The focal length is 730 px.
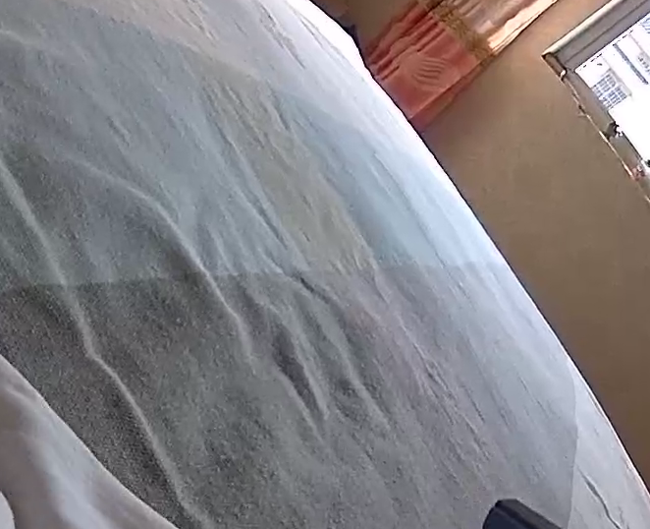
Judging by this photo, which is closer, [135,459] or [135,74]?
[135,459]

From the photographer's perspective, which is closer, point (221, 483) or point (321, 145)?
point (221, 483)

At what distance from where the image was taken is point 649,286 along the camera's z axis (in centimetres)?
228.6

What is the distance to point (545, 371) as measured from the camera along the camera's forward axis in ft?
2.918

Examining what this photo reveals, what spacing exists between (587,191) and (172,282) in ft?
7.585

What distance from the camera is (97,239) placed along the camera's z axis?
23.6 centimetres

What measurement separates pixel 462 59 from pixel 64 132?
2192 mm

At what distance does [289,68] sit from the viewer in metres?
0.680

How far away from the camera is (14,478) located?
142 millimetres

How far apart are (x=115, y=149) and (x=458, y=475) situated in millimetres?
247

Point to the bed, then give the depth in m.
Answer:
(156, 161), 0.315 m

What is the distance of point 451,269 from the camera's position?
73.1cm

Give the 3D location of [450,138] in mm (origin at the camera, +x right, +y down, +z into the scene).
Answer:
(434, -437, 2487)

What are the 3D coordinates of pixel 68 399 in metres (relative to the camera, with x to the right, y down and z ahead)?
(-0.066, 0.034, 0.179)

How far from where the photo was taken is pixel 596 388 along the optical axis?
7.651ft

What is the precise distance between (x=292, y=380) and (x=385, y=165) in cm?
49.4

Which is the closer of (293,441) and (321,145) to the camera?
(293,441)

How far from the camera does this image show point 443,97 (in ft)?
7.711
